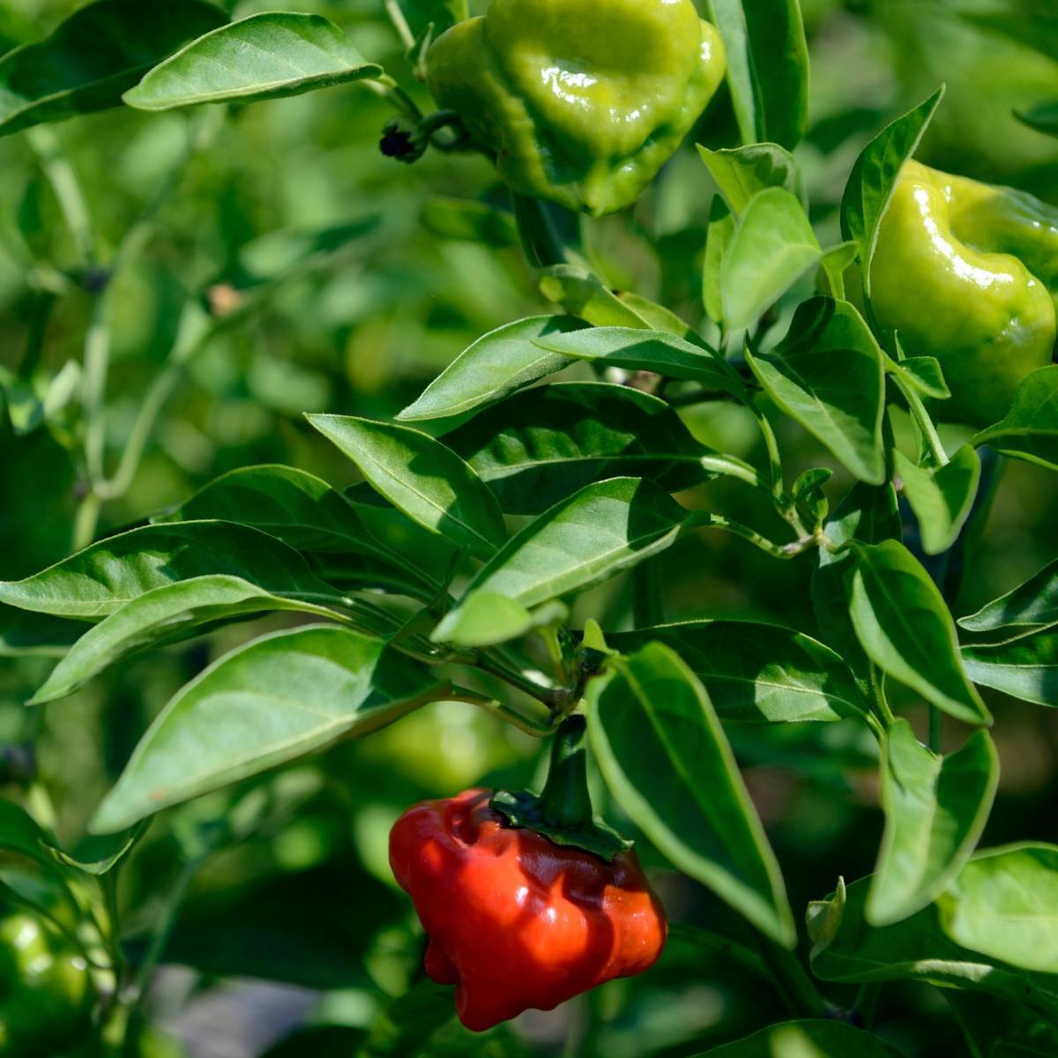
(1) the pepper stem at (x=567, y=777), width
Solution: 8 mm
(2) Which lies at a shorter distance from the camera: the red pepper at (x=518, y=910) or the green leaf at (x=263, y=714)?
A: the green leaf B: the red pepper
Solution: A
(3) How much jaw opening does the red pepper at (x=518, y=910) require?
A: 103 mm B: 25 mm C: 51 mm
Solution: C
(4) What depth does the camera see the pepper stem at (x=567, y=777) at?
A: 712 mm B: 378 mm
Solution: B
